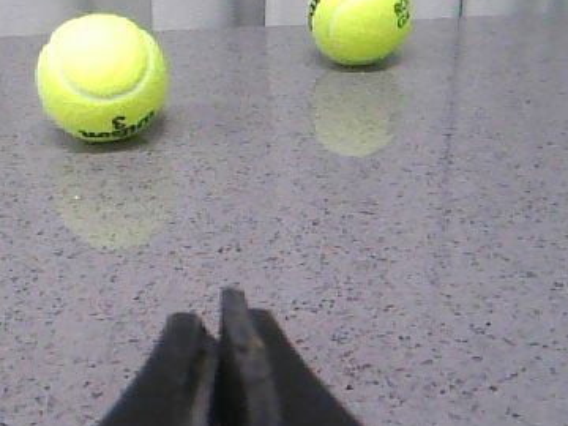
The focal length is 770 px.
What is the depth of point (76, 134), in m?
0.42
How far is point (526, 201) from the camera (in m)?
0.34
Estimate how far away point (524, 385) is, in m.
0.23
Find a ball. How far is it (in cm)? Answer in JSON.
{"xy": [100, 67], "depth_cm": 40.4}
